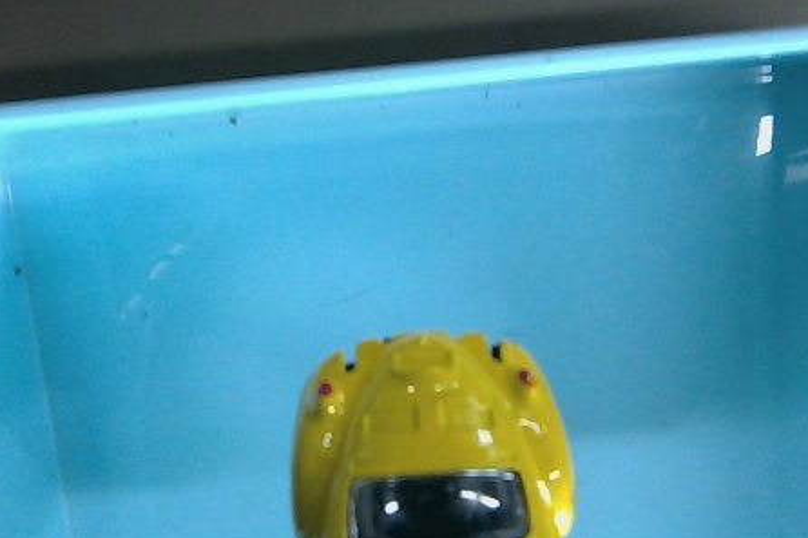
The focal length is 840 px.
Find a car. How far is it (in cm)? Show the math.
Location: (437, 480)
Endpoints: (294, 497), (573, 497)
Apparent size = 573 − 294 = 279 px
True size ≈ 4.6 cm
Distance = focal length × true size / apparent size = 840 × 4.6 / 279 = 13.8 cm
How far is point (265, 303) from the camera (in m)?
0.293
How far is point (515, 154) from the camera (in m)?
0.285
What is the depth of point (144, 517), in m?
0.307
